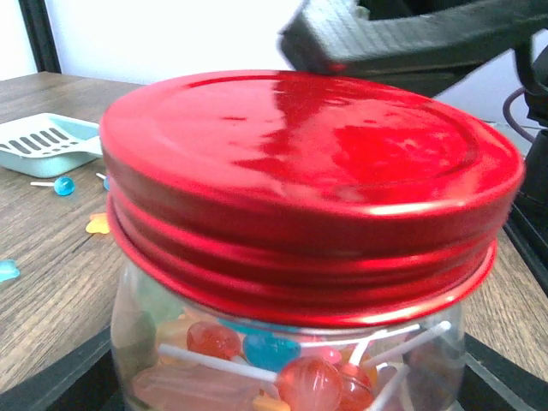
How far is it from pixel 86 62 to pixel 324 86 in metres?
0.749

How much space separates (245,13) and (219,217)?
60.3 centimetres

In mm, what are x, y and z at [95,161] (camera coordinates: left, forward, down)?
(155, 284, -40)

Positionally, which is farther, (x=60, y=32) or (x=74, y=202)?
(x=60, y=32)

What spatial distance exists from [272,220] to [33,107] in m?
0.593

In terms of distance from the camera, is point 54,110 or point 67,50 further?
point 67,50

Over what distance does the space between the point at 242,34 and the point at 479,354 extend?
607 mm

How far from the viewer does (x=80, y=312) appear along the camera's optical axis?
0.500 ft

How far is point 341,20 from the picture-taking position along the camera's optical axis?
0.083m

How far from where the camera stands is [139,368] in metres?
0.060

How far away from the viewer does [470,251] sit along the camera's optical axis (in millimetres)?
50

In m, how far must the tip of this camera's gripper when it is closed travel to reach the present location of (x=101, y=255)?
0.133

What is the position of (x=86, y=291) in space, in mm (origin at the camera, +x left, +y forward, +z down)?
(94, 163, 41)

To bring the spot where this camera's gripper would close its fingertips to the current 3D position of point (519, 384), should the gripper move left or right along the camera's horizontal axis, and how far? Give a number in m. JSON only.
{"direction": "right", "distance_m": 0.040}

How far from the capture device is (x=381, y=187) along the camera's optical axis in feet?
0.142

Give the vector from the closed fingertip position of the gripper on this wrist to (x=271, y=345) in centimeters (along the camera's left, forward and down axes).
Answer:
(0.2, -4.3, -1.4)

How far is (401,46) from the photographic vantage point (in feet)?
0.289

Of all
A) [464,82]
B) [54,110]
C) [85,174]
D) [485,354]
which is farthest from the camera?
[464,82]

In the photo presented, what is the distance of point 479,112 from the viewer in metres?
0.558

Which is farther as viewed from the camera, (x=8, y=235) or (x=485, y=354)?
(x=8, y=235)

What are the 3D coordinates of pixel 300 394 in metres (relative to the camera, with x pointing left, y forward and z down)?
(-0.004, 0.053, 0.030)

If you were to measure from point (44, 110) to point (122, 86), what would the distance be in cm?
17.1

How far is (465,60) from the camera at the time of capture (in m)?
0.105

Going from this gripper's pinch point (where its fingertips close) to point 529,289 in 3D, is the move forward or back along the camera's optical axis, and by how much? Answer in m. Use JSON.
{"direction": "forward", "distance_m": 0.108}

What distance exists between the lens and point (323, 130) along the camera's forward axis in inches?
2.25

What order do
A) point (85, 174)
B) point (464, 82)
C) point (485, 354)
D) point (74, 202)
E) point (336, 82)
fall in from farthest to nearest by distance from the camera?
point (464, 82)
point (85, 174)
point (74, 202)
point (336, 82)
point (485, 354)

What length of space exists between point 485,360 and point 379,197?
1.70 inches
